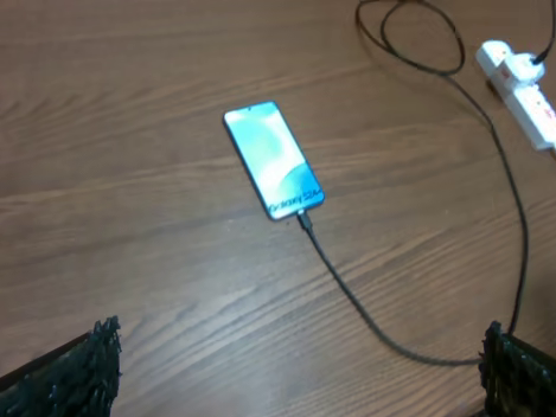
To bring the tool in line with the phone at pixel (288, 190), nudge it left.
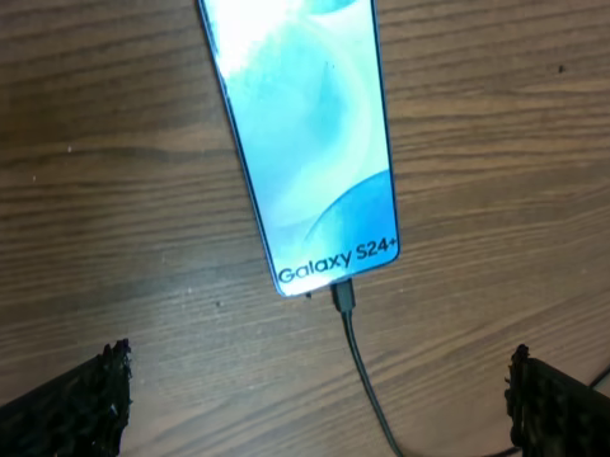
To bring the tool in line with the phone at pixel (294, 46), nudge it left.
